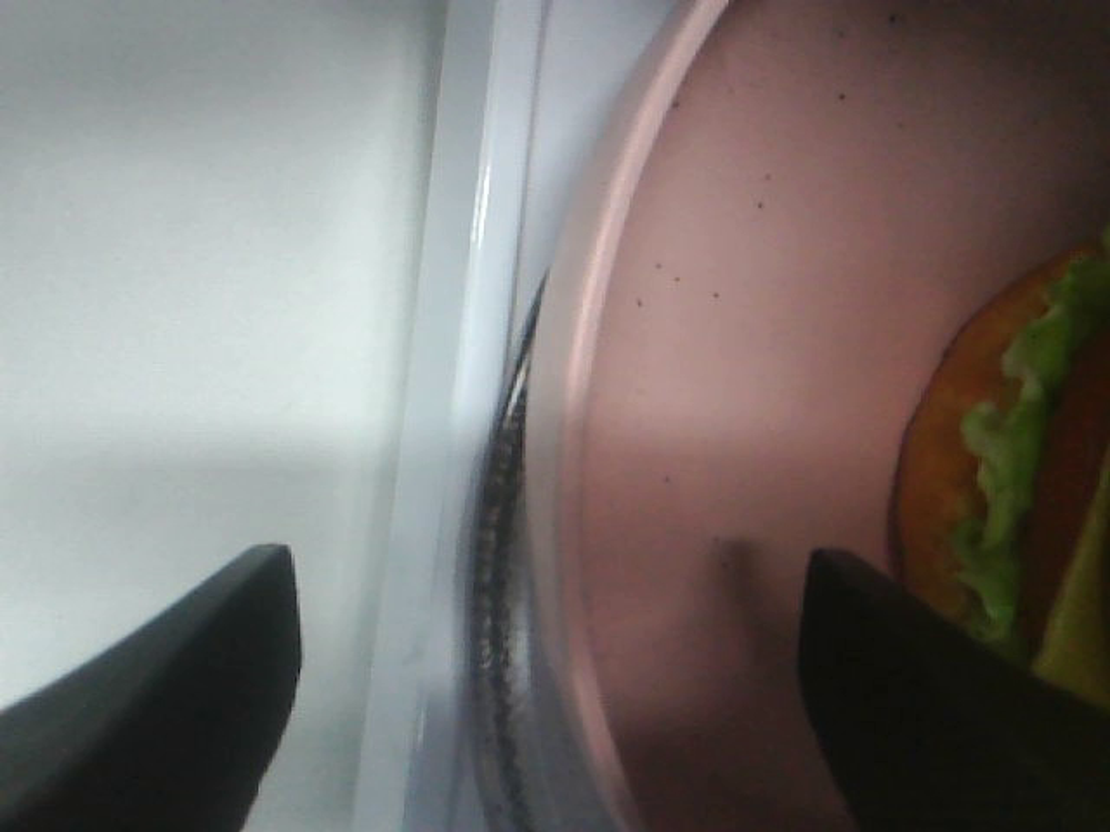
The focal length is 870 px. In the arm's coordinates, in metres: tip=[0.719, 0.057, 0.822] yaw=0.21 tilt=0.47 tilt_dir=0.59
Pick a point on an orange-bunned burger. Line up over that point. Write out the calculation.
Orange-bunned burger: at (996, 460)
Where the gripper would land: (556, 610)
Gap right in the image ≈ 0.088 m
Gap up in the image ≈ 0.012 m
Image right, in the arm's axes = (cos(yaw), sin(yaw)) = (cos(0.21), sin(0.21)) = (0.978, 0.208)
Image up, in the arm's axes = (-sin(yaw), cos(yaw)) = (-0.208, 0.978)
Move = gap right × image right + gap up × image up = 0.088 × (0.978, 0.208) + 0.012 × (-0.208, 0.978) = (0.084, 0.030) m
Goal = tip + move = (0.719, 0.057) + (0.084, 0.030) = (0.803, 0.087) m
Distance to move = √(0.084² + 0.030²) = 0.089 m
Lined up already (within 0.02 m)? 0.089 ≥ 0.02, so no
